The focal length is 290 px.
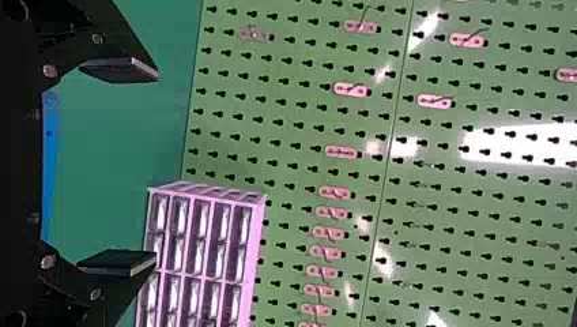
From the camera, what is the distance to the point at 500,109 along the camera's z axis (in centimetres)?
68.1

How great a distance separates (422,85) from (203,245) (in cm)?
60.5

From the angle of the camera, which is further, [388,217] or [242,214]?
[388,217]

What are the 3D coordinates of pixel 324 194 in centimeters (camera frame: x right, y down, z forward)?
(8.9, 6.9, 71.5)

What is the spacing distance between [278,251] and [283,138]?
279 mm

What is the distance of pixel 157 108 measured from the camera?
0.565 metres

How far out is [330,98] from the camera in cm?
70.1

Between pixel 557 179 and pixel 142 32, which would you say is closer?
pixel 142 32

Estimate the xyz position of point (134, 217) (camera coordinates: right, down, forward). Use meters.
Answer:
(-0.285, 0.096, 0.541)

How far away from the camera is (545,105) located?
67.5 centimetres

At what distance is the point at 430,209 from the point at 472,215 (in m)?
0.098

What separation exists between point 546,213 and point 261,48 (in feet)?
2.562

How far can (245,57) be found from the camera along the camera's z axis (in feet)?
2.375

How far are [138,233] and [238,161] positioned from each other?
27.0 centimetres

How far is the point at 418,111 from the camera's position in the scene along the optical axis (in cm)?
69.2

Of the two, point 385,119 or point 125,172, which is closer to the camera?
point 125,172

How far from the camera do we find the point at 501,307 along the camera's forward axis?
707mm

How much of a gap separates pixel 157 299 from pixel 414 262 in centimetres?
58.7

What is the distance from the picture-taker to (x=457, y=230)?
703 millimetres

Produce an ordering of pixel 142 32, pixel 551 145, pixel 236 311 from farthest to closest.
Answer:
pixel 551 145, pixel 236 311, pixel 142 32

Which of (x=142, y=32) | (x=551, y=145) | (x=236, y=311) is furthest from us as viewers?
(x=551, y=145)

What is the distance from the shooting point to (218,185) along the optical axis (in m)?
0.726

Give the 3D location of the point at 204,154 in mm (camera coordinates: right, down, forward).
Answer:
(-205, -27, 724)
